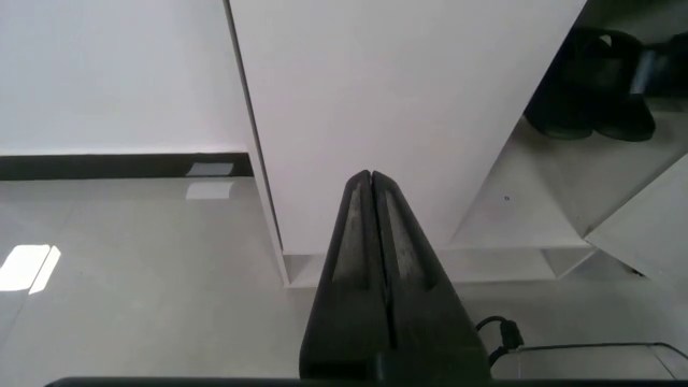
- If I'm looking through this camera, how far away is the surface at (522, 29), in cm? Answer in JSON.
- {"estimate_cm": 22}
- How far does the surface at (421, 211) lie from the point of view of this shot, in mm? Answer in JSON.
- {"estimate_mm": 376}
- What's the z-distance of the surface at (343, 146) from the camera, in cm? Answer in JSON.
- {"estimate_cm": 30}
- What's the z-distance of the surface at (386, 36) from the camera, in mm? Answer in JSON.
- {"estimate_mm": 229}
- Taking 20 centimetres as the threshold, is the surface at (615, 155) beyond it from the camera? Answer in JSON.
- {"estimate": true}
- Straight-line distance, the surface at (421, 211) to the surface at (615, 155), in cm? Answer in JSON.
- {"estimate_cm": 24}
